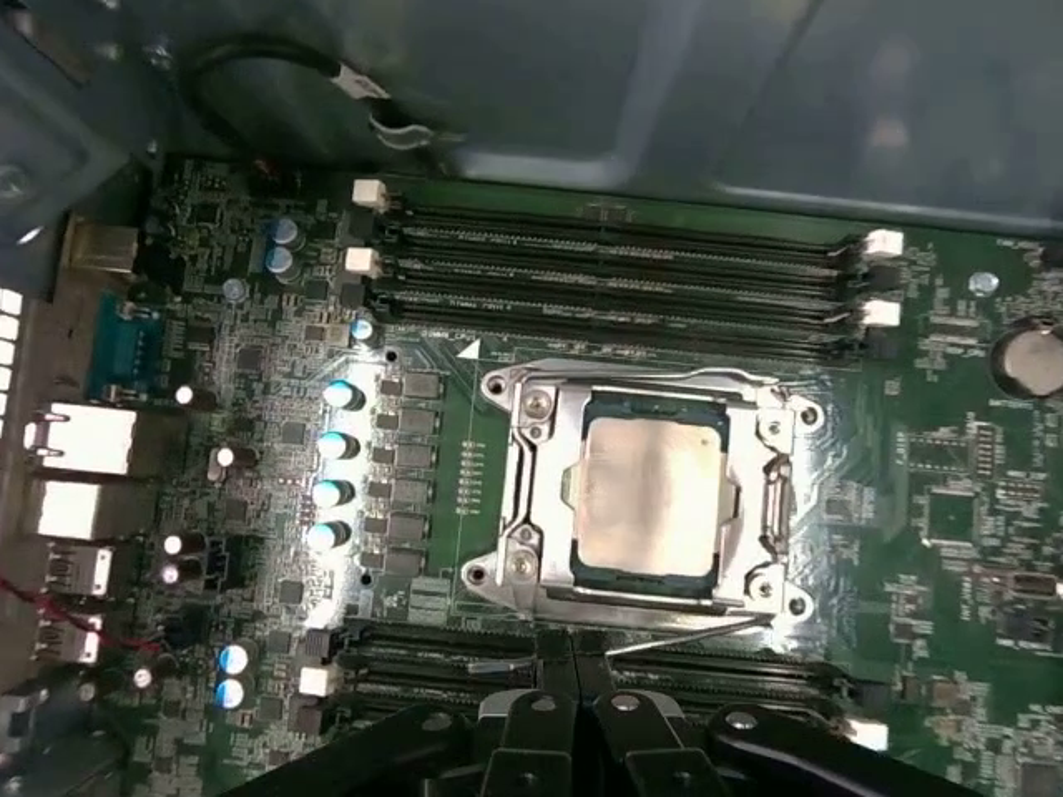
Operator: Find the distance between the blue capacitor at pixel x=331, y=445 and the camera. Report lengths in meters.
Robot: 0.186
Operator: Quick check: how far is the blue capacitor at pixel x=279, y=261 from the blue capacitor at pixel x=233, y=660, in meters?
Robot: 0.113
